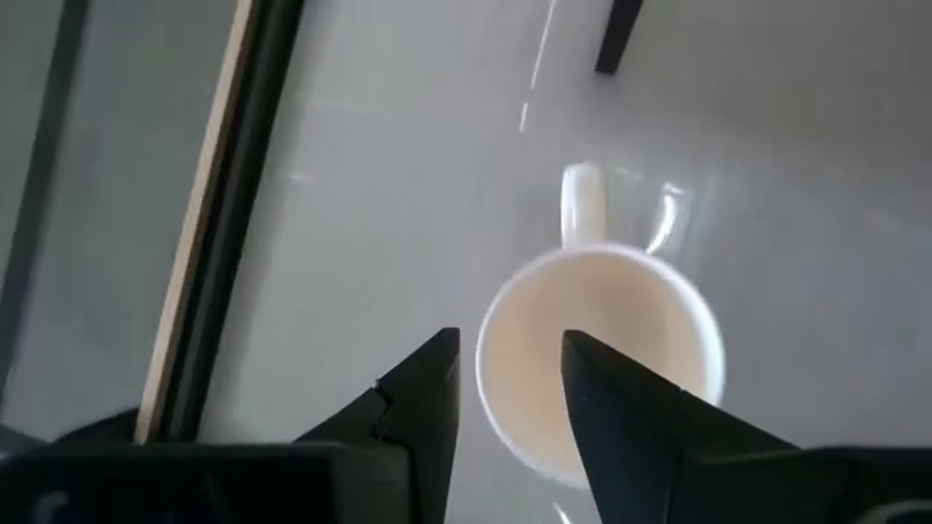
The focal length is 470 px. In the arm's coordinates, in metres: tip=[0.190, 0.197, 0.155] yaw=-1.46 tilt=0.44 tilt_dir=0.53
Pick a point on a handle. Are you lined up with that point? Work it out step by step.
Handle: pixel (584, 223)
Going straight down, the gripper lands at: (531, 328)
Gap right in the picture: about 0.019 m
Gap up in the picture: about 0.039 m
Picture right, in the arm's axes = (cos(yaw), sin(yaw)) = (cos(-1.46), sin(-1.46)) = (0.111, -0.994)
Picture up, in the arm's axes = (-sin(yaw), cos(yaw)) = (0.994, 0.111)
Move = gap right * picture right + gap up * picture up = 0.019 * (0.111, -0.994) + 0.039 * (0.994, 0.111) = (0.041, -0.015) m
Target = tip + move = (0.190, 0.197) + (0.041, -0.015) = (0.231, 0.182) m
Length of the move = sqrt(0.041^2 + (-0.015)^2) = 0.044 m
Lined up (within 0.02 m)? 0.044 >= 0.02, so no
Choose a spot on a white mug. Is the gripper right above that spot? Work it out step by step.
White mug: pixel (597, 288)
Going straight down, the gripper lands at: (531, 328)
Gap right in the picture: about 0.024 m
Gap up in the picture: about 0.014 m
Picture right, in the arm's axes = (cos(yaw), sin(yaw)) = (cos(-1.46), sin(-1.46)) = (0.111, -0.994)
Picture up, in the arm's axes = (-sin(yaw), cos(yaw)) = (0.994, 0.111)
Move = gap right * picture right + gap up * picture up = 0.024 * (0.111, -0.994) + 0.014 * (0.994, 0.111) = (0.017, -0.022) m
Target = tip + move = (0.190, 0.197) + (0.017, -0.022) = (0.207, 0.175) m
Length of the move = sqrt(0.017^2 + (-0.022)^2) = 0.028 m
Lined up (within 0.02 m)? 0.028 >= 0.02, so no
